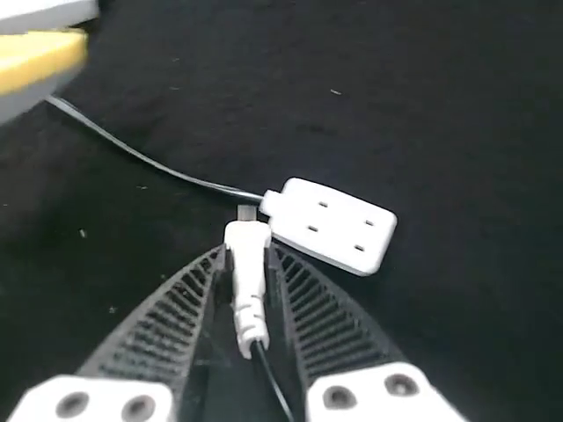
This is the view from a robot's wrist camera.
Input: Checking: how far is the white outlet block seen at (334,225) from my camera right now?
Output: 6.7 inches.
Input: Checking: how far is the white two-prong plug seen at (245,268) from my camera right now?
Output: 4.8 inches.
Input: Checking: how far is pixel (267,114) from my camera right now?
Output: 8.1 inches.
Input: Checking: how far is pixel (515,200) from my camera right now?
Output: 7.6 inches.
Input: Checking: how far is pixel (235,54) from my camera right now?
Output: 8.4 inches.
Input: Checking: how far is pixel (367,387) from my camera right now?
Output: 3.0 inches.
